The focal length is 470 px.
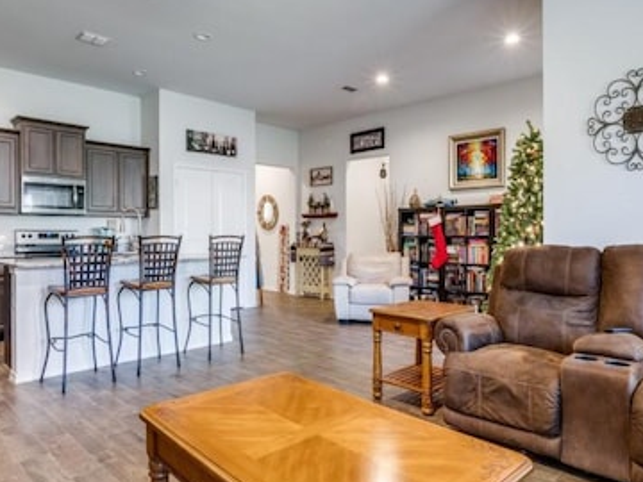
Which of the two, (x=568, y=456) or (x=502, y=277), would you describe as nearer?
(x=568, y=456)

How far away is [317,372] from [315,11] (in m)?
3.14

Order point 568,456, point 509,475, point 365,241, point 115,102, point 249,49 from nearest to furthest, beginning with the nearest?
point 509,475 → point 568,456 → point 249,49 → point 115,102 → point 365,241

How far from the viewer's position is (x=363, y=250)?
306 inches

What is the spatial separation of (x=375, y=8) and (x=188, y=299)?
3.22m

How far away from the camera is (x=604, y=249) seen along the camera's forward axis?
113 inches

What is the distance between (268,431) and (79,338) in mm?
3020

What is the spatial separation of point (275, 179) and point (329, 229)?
2.03 metres

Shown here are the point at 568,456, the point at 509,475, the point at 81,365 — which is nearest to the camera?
the point at 509,475

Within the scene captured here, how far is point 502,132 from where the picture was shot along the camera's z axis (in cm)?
606

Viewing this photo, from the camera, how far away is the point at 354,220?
311 inches

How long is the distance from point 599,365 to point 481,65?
420 cm

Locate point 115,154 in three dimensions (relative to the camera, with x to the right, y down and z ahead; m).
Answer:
(-2.67, -1.13, 6.12)

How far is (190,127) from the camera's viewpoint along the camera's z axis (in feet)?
21.6

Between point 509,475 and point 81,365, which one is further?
point 81,365

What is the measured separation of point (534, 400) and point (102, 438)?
238 cm

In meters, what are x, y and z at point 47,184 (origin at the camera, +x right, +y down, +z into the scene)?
(-3.21, -0.67, 5.56)

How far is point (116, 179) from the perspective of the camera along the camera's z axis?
6154 millimetres

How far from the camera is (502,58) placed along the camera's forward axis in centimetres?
518

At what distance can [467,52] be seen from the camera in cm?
503

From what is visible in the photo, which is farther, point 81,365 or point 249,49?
point 249,49

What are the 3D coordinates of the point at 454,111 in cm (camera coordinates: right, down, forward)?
(190, -185, 657)

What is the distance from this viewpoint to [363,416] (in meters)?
1.70
